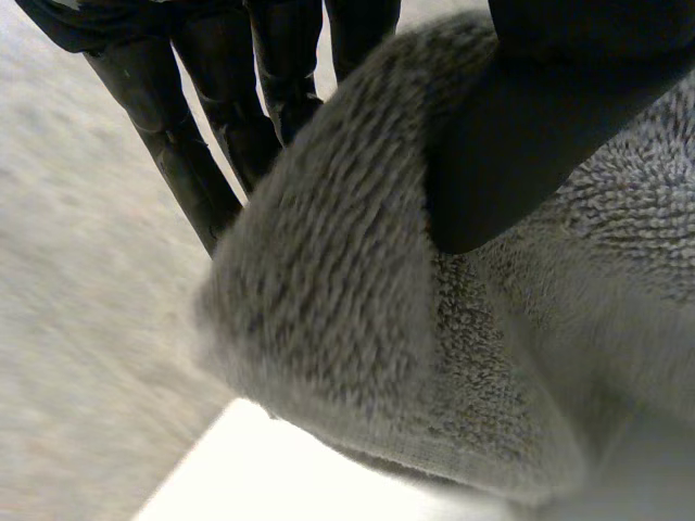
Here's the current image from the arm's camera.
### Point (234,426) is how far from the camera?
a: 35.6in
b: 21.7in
b

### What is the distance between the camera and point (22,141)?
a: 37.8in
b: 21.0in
b

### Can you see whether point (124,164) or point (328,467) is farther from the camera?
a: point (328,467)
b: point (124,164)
b

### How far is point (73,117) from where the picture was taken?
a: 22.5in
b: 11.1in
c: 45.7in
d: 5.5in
a

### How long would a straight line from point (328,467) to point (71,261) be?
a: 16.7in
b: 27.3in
a

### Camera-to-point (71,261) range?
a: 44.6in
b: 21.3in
b

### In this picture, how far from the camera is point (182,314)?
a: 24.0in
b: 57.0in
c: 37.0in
a

